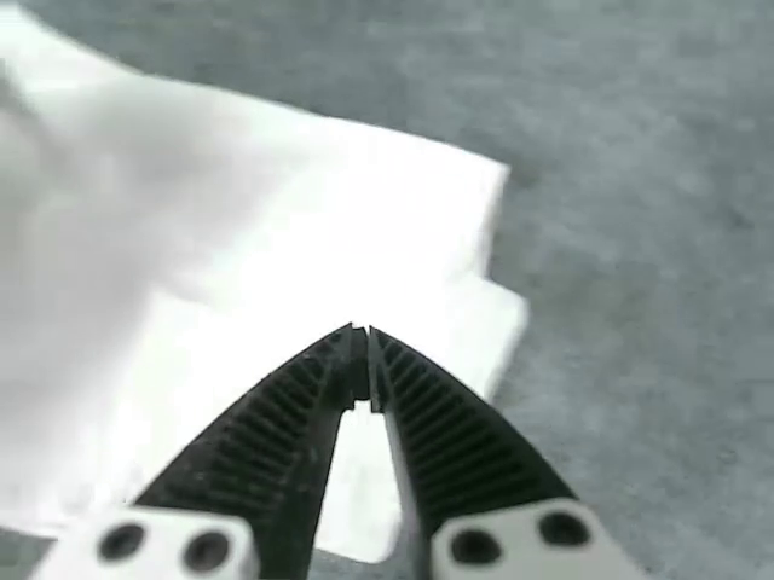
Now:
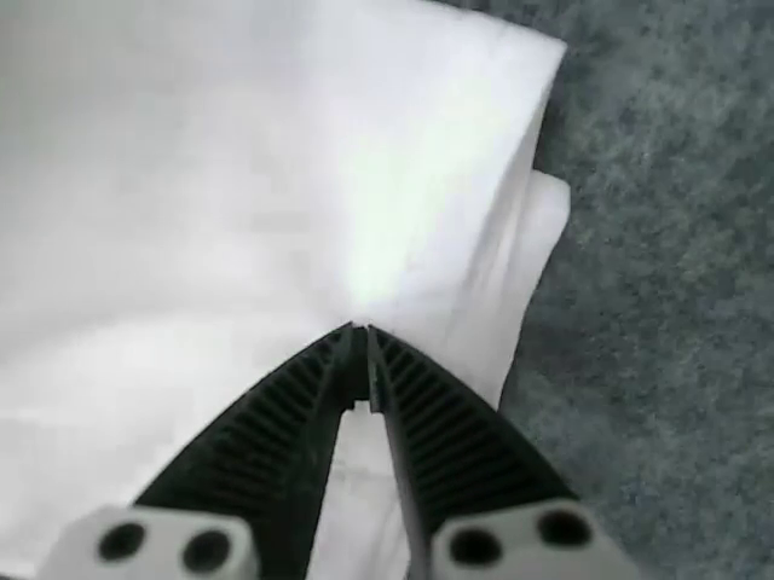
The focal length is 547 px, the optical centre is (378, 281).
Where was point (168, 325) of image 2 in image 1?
[247, 368]
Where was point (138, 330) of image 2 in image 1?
[223, 370]
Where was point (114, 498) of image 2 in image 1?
hidden
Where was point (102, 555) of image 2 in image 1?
on the gripper
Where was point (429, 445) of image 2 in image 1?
on the gripper
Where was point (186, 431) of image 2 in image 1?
hidden
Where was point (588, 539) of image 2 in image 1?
on the gripper
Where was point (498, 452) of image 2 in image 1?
on the gripper
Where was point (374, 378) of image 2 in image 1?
on the gripper
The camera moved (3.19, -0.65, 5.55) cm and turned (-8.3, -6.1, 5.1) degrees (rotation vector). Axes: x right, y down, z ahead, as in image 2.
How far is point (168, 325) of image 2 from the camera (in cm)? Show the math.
Same point in image 1: (247, 368)
Lens distortion: small
Corrected for the turn = (247, 368) rotated by (8.3, 6.1, -5.1) degrees = (313, 296)
Disparity in x = 313 - 168 = 145 px
Pixels from centre = 313 - 378 = -65 px
Depth = (focal length * move right - pixels from centre * move ahead) / disparity = (547 * 3.19 - (-65) * 5.55) / 145 = (1744.93 - (-360.75)) / 145 = 2105.68 / 145 = 14.5 cm
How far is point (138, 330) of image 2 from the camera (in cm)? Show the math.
Same point in image 1: (223, 370)
Lens distortion: small
Corrected for the turn = (223, 370) rotated by (8.3, 6.1, -5.1) degrees = (291, 299)
Disparity in x = 291 - 138 = 153 px
Pixels from centre = 291 - 378 = -87 px
Depth = (focal length * move right - pixels from centre * move ahead) / disparity = (547 * 3.19 - (-87) * 5.55) / 153 = (1744.93 - (-482.85)) / 153 = 2227.78 / 153 = 14.6 cm
